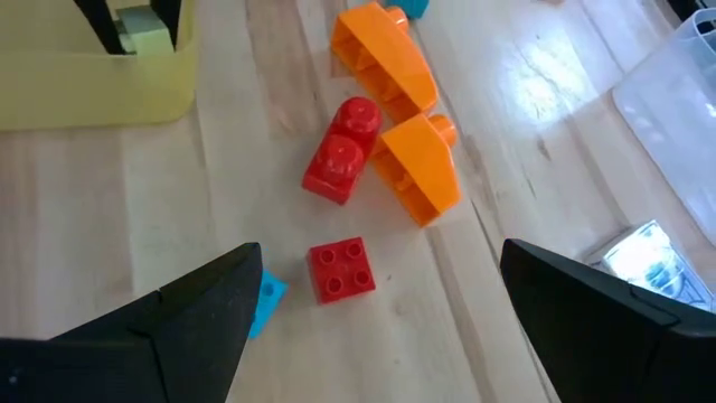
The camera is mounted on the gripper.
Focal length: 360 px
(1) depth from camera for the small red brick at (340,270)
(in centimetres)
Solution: 20.5 cm
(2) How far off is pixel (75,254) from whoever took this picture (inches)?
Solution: 7.7 in
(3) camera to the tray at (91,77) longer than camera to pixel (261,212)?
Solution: no
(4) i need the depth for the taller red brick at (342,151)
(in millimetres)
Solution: 214 mm
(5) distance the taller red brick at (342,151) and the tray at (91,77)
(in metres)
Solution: 0.133 m
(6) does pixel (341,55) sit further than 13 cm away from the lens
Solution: yes
